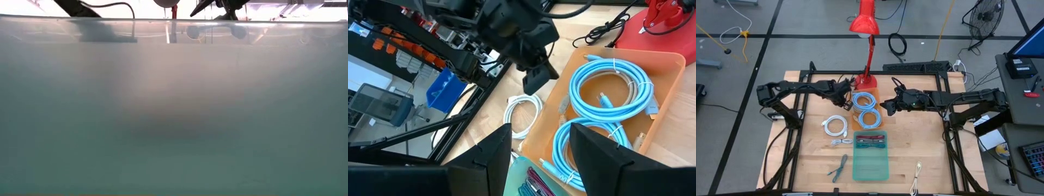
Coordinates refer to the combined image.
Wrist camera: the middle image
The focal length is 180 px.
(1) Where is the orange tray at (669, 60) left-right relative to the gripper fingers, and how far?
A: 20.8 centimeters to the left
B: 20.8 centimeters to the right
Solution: B
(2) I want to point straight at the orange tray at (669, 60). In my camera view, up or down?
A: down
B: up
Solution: B
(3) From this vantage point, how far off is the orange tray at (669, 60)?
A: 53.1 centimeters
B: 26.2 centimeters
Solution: B
